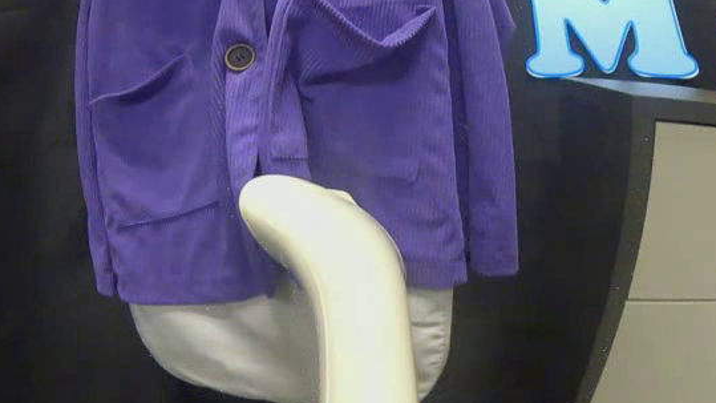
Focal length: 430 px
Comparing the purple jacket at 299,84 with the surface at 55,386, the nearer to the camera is the purple jacket at 299,84.
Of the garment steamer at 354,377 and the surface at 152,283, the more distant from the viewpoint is the surface at 152,283.
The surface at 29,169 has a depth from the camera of 669 mm.
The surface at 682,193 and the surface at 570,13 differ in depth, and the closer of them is the surface at 682,193.
